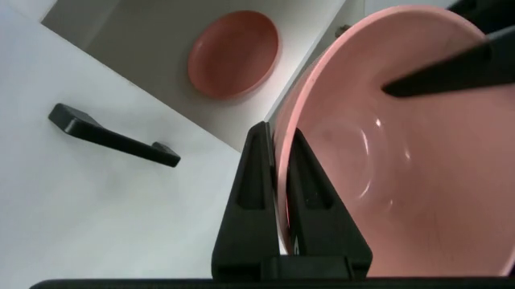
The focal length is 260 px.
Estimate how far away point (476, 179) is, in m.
0.16
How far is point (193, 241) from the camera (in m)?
0.37
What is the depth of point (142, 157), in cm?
21.3
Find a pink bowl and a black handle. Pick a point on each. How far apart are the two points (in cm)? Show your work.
Pink bowl: at (402, 160), depth ≈ 18.5 cm
Black handle: at (113, 137), depth ≈ 18.2 cm
Offset in the image plane ≈ 20.2 cm
Depth offset = 18.5 - 18.2 = 0.3 cm
Straight-line distance = √(offset in the image plane² + depth offset²) = √(20.2² + 0.3²) = 20.2 cm
